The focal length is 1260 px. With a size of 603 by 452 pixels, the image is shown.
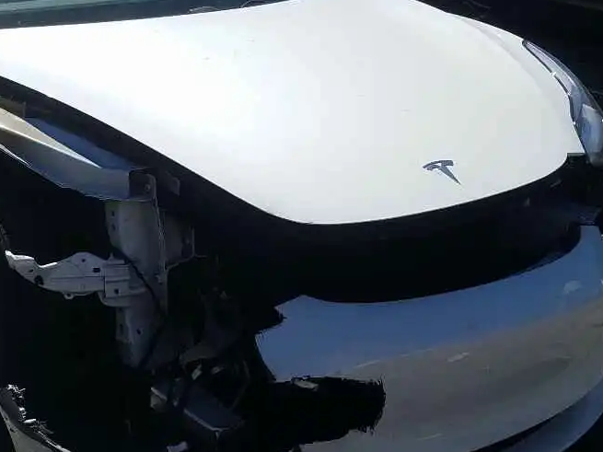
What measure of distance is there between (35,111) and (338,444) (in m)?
1.02

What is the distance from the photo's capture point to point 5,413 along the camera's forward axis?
2.66 metres

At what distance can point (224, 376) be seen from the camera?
8.80ft

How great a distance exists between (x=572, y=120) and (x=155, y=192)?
1.24 meters

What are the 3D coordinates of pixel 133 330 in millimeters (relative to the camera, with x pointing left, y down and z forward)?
(365, 228, 2714)

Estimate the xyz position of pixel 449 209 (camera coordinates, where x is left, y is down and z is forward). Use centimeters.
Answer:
(-31, -3, 278)

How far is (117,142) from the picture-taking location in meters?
2.73

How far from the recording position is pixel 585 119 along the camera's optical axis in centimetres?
348

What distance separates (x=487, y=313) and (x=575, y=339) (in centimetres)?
33

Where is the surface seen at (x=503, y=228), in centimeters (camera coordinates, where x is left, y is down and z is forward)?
(-46, 1, 300)

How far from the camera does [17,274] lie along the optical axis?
2.76m

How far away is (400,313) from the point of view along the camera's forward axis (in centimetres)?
272

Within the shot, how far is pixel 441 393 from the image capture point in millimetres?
2718

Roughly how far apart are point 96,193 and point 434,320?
0.77 m

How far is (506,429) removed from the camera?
114 inches

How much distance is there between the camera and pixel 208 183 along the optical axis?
266 centimetres
